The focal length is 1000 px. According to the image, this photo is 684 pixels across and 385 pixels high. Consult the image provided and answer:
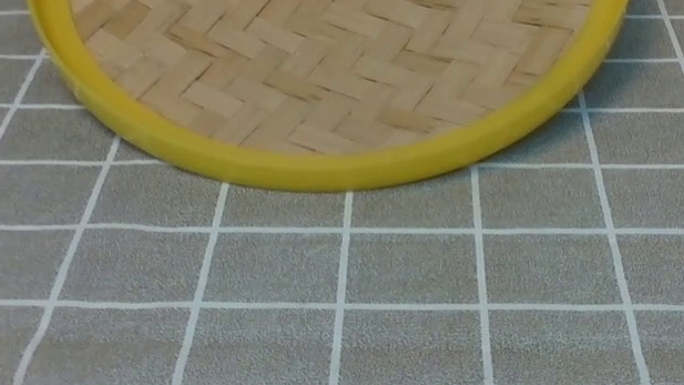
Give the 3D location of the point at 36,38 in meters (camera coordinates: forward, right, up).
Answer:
(0.465, -0.136, 0.068)

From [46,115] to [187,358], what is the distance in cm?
15.3

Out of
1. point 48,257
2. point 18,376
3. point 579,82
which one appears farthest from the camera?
point 579,82

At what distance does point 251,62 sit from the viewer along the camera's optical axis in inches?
16.48

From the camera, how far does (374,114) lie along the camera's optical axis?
1.297 ft

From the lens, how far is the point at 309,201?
1.204 feet

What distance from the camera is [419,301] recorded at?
1.066ft

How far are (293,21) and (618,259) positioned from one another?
179 millimetres

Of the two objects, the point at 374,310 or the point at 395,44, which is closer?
the point at 374,310

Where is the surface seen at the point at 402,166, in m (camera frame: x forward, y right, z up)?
(0.367, 0.022, 0.009)

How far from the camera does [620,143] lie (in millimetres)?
392

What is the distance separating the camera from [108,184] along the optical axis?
1.241ft

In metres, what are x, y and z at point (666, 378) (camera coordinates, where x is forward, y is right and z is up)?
(0.296, 0.098, -0.056)

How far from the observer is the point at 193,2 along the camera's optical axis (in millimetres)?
437

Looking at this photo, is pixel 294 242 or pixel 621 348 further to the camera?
pixel 294 242

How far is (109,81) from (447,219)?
14.4 centimetres

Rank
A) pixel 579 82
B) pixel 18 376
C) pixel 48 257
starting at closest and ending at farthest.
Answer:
pixel 18 376
pixel 48 257
pixel 579 82

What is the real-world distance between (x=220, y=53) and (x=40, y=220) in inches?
4.12

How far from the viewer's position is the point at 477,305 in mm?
323

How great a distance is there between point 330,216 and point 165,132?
71 mm

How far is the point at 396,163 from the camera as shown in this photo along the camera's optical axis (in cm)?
36.6

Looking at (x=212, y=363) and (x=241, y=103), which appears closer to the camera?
(x=212, y=363)

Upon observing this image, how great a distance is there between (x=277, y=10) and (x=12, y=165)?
0.129 m
